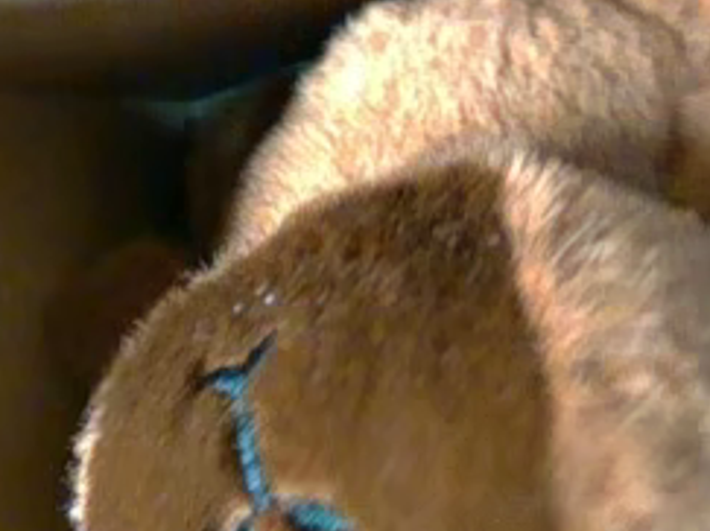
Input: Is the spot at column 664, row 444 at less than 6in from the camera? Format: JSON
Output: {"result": true}
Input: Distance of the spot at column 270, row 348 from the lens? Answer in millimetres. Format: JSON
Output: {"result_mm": 70}
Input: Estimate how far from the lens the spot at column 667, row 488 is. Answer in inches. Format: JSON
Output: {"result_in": 2.6}
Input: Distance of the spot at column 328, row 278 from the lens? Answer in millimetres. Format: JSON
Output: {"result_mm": 71}
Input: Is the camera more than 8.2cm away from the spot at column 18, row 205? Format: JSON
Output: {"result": true}
